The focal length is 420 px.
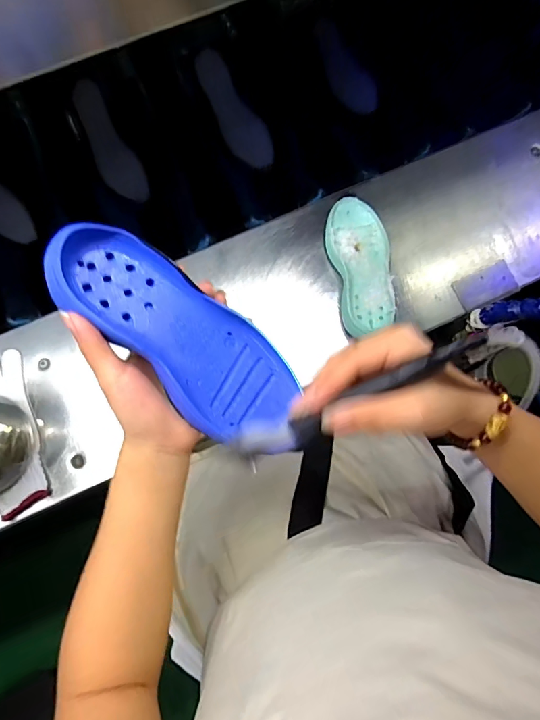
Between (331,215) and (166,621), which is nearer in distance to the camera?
(166,621)

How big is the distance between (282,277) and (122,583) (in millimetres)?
421

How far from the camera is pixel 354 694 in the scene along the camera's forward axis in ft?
0.595

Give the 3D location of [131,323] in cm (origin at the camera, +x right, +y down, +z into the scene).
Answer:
(-9.8, -2.6, 29.7)

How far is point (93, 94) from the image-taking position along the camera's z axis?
2.080 ft

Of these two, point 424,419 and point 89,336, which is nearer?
point 424,419

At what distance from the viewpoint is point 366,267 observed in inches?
22.52

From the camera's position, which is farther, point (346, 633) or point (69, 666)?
point (69, 666)

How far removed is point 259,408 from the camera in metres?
0.327

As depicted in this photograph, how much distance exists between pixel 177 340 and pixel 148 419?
0.060m

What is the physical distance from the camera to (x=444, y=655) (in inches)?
7.53

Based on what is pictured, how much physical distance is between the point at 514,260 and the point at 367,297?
0.233 m

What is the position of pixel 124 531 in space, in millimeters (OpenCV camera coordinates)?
(-104, 122, 302)

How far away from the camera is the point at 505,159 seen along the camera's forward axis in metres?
0.636

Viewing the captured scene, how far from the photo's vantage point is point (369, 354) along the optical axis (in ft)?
0.835

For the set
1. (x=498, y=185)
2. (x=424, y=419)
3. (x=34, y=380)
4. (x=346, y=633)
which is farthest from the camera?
(x=498, y=185)

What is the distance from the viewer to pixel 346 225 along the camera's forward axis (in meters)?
0.585

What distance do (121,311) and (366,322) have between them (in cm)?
34.7

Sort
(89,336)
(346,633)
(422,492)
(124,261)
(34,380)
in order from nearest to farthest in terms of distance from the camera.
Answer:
(346,633), (89,336), (124,261), (422,492), (34,380)

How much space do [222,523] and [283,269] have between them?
343mm

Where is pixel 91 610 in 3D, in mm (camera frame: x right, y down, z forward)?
(-124, 174, 294)

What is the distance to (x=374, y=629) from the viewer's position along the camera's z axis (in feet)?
0.718

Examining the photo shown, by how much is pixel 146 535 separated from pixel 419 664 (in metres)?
0.195
